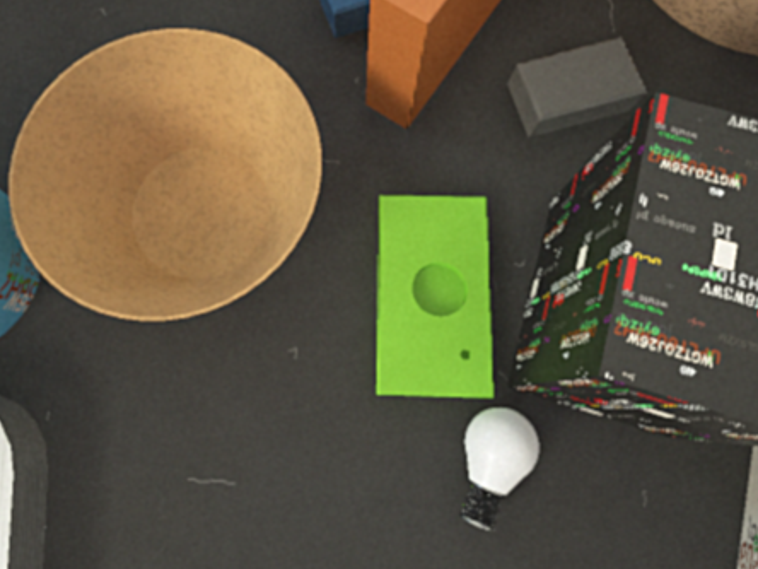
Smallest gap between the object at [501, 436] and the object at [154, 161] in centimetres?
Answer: 9.7
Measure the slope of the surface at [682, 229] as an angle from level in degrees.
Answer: 0
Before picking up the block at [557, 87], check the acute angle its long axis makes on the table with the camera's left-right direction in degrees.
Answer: 16
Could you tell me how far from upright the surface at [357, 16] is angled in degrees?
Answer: 1
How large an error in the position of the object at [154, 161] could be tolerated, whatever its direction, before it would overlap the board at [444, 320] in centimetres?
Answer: 3.9
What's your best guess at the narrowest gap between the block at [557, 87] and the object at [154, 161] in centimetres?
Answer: 10.4
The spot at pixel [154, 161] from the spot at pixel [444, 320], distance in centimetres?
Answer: 14.9
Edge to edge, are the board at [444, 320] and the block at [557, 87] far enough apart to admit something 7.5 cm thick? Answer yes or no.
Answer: no
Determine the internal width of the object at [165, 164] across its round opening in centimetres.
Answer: 11.2
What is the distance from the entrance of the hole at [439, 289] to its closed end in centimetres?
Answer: 0.6
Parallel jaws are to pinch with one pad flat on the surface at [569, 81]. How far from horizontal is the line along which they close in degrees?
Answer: 90
